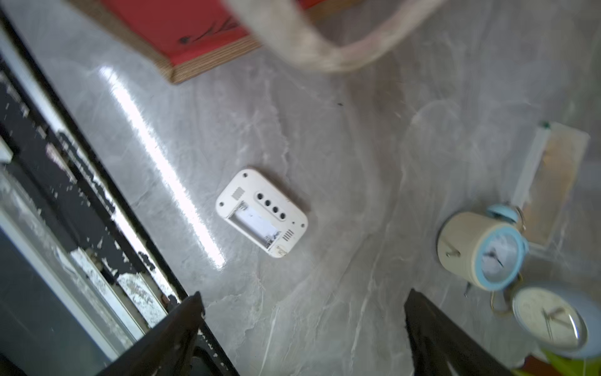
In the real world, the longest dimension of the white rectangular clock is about 9 centimetres.
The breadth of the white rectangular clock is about 6 centimetres.
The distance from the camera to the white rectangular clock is 21 centimetres.
